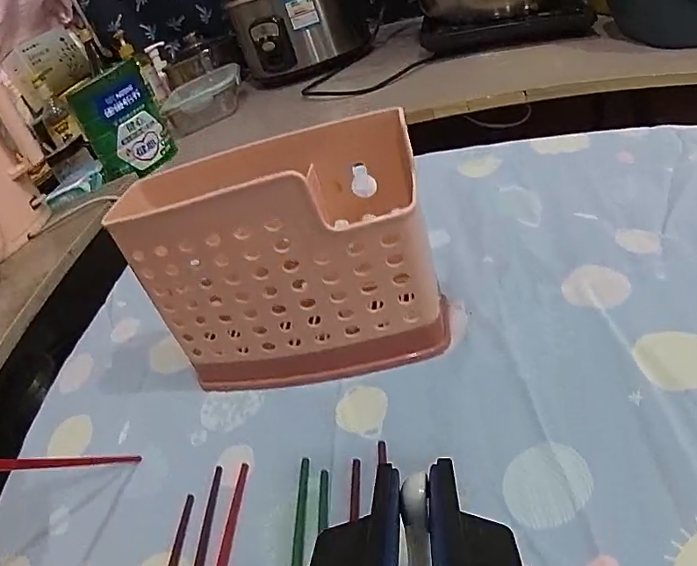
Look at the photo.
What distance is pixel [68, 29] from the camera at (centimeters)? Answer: 116.4
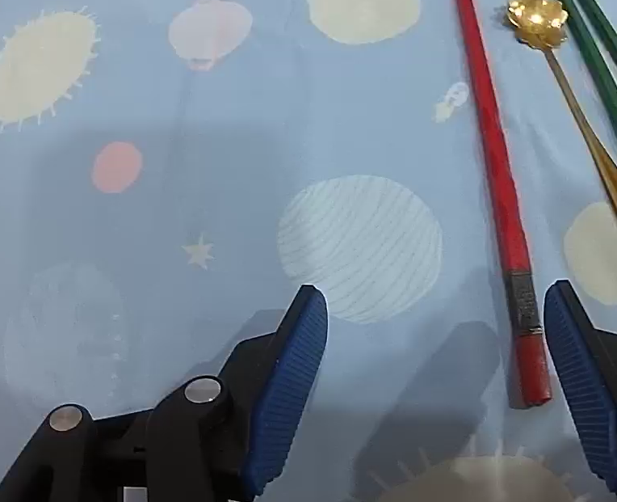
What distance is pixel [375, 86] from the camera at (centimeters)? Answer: 16.6
